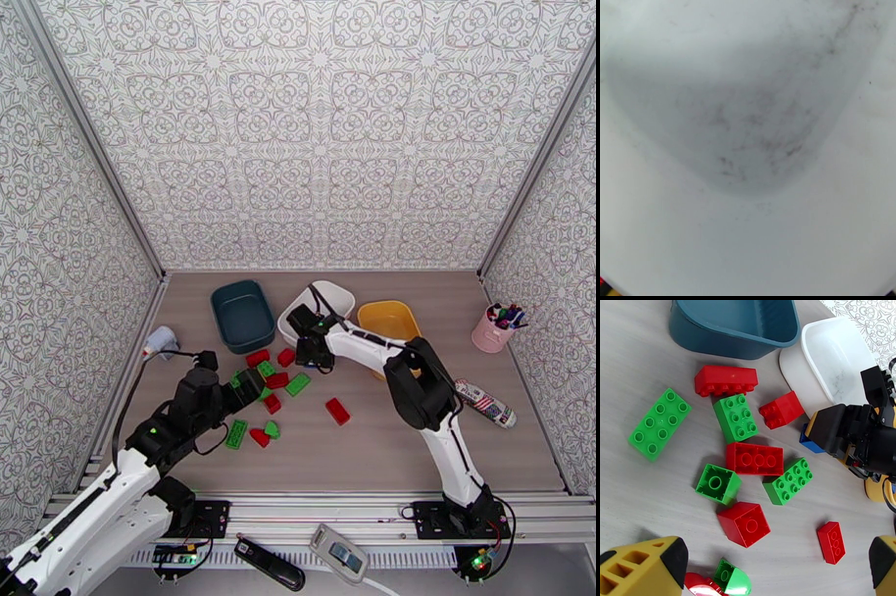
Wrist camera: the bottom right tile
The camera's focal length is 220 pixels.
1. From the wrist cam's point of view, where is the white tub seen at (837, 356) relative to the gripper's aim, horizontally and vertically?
141 mm to the right, then 72 mm up.
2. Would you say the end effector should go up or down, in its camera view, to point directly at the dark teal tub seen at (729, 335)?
Up.
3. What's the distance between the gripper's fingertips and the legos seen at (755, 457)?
147 mm.
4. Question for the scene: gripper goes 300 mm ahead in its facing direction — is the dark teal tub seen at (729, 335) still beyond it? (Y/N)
N.
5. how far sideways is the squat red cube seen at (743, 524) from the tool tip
27 mm to the left.
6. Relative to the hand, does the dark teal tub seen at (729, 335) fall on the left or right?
Left.
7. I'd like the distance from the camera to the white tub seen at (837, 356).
415 mm.
